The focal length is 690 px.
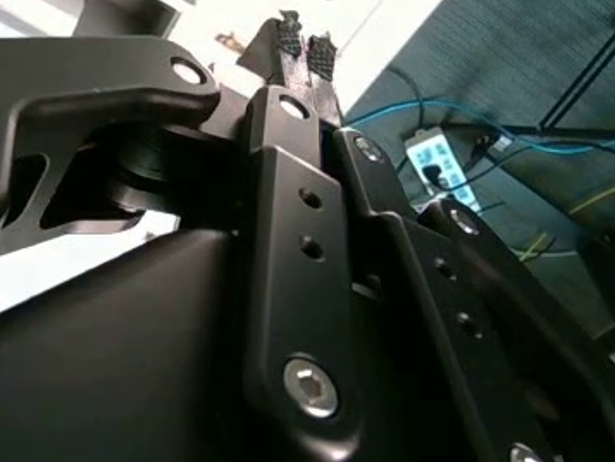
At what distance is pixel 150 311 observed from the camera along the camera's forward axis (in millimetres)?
79

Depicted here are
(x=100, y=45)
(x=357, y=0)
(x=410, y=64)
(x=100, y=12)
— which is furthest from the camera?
(x=410, y=64)

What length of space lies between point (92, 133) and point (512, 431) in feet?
0.255

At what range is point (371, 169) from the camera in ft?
0.437

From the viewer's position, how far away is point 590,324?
1628 millimetres

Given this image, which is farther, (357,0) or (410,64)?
(410,64)

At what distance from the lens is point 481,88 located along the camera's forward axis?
1.245 meters

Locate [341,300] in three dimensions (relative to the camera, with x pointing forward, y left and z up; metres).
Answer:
(0.089, -0.004, -0.009)

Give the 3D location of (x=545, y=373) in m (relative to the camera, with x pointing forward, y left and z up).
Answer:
(0.114, -0.038, -0.023)

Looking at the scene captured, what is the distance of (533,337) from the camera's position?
0.382ft

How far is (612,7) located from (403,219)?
1.203 metres

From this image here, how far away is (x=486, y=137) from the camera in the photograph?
1276 mm

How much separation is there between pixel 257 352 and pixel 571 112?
1.305 m

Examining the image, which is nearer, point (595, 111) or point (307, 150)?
point (307, 150)

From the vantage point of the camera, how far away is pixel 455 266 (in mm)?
111

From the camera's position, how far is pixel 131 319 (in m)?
0.076

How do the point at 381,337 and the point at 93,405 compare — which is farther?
the point at 381,337

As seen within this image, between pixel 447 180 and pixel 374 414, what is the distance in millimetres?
1280

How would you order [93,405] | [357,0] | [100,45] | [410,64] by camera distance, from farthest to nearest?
[410,64]
[357,0]
[100,45]
[93,405]

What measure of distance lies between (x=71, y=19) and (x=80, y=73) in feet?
0.639

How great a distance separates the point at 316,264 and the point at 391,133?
1227 millimetres

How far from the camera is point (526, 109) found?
127.7cm

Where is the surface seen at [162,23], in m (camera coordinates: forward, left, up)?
(0.256, 0.055, 0.079)
